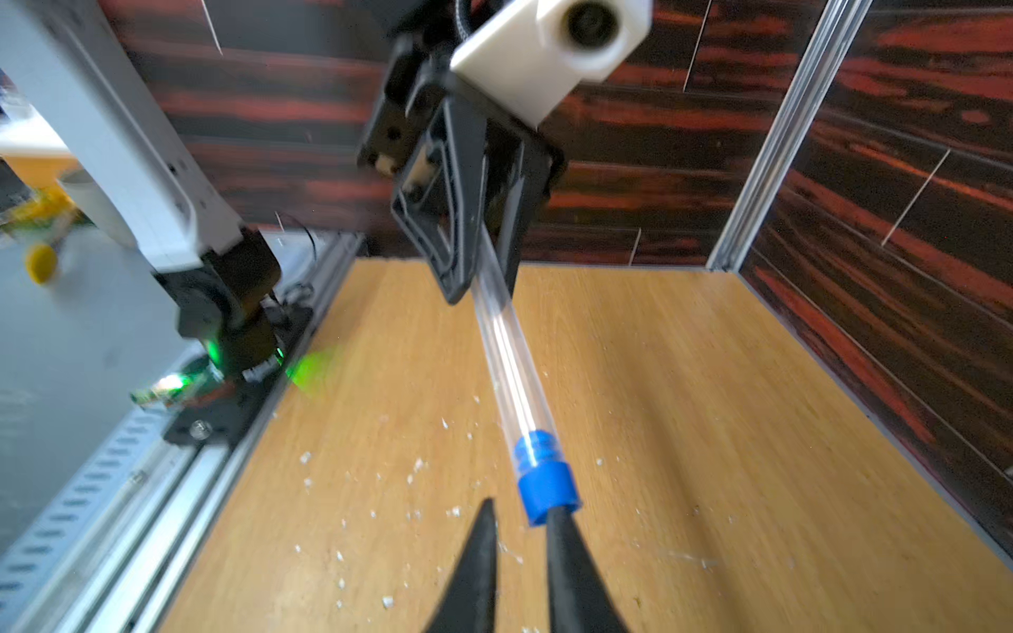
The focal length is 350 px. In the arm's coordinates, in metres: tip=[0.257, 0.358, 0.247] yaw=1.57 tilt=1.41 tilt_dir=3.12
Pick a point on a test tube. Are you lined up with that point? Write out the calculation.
Test tube: pixel (490, 297)
Going straight down, the gripper lands at: (515, 515)
Error right in the picture ≈ -0.012 m
Error up in the picture ≈ 0.069 m
Picture right, in the arm's axes = (cos(yaw), sin(yaw)) = (cos(1.57), sin(1.57)) = (0.001, 1.000)
Picture up, in the arm's axes = (-sin(yaw), cos(yaw)) = (-1.000, 0.001)
Move = error right × picture right + error up × picture up = -0.012 × (0.001, 1.000) + 0.069 × (-1.000, 0.001) = (-0.069, -0.012) m
New position = tip + move = (0.257, 0.358) + (-0.069, -0.012) = (0.188, 0.346) m
Distance to move = √((-0.069)² + (-0.012)²) = 0.070 m
Lined up (within 0.02 m)? 0.070 ≥ 0.02, so no
